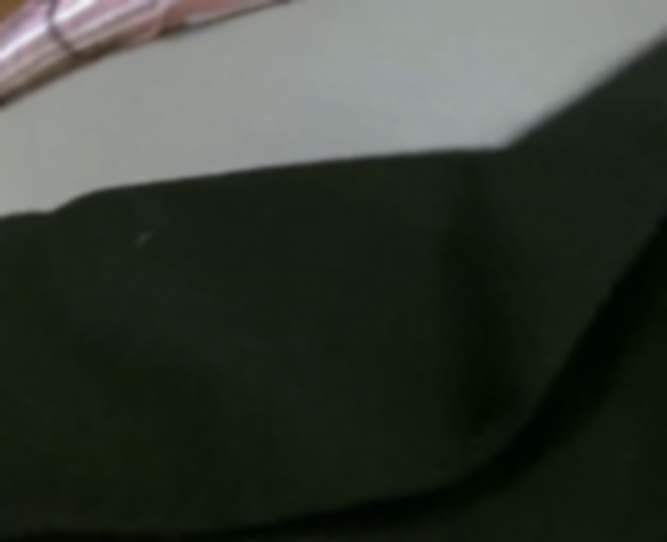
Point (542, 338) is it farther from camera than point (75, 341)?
No
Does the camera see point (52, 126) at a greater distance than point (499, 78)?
Yes
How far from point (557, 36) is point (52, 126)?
Around 40.4 cm, point to point.
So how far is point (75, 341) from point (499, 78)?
Around 24.1 cm, point to point.
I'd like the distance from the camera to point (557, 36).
Around 31.4 cm.
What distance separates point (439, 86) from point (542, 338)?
About 18.2 cm apart.
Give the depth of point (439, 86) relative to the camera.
Point (439, 86) sits about 31.0 cm away.
